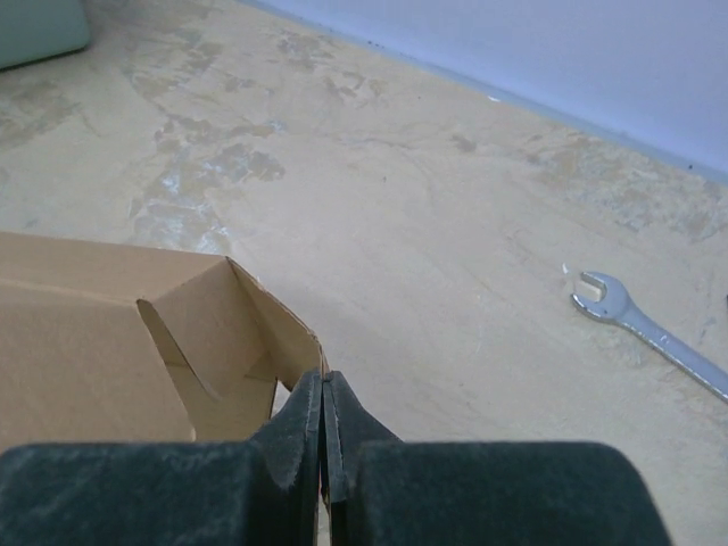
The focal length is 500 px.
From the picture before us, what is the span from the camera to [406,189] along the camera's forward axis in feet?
1.262

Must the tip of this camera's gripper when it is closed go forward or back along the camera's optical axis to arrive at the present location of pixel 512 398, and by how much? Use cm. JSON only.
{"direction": "forward", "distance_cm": 14.5}

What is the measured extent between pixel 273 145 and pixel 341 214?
97mm

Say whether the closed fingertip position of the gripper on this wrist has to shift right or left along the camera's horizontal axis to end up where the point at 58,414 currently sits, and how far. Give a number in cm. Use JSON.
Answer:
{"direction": "left", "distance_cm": 9.0}

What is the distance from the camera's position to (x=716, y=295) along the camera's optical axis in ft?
1.103

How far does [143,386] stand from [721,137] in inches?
18.09

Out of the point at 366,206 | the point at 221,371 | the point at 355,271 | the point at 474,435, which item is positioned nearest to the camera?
the point at 221,371

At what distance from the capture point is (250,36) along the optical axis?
0.504 metres

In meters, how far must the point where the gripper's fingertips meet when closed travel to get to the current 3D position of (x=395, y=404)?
0.149

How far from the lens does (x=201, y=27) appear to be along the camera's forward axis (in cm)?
51.5

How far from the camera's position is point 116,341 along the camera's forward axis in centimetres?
14.9

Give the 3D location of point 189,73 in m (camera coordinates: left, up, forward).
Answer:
(0.170, 0.194, 0.468)

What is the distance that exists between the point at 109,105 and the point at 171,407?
0.391m

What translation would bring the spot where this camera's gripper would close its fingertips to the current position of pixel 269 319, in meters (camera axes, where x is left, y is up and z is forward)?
(0.022, 0.021, 0.033)

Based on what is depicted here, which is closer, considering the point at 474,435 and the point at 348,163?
the point at 474,435

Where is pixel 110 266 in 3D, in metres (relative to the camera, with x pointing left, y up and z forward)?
(0.092, 0.002, 0.172)

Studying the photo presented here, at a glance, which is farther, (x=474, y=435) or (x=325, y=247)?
(x=325, y=247)

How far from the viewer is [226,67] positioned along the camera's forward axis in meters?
0.474

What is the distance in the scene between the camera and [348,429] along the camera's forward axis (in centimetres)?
9.3

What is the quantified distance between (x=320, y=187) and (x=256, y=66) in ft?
0.578

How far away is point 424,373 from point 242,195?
0.636ft

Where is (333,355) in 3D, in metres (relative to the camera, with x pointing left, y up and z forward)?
(0.019, -0.051, 0.303)

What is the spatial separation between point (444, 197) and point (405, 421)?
177 millimetres

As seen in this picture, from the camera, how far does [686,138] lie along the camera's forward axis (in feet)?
1.379

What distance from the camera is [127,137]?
1.354ft

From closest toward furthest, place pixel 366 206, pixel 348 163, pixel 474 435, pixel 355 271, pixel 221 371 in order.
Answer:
pixel 221 371 < pixel 474 435 < pixel 355 271 < pixel 366 206 < pixel 348 163

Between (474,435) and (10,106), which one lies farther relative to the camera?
(10,106)
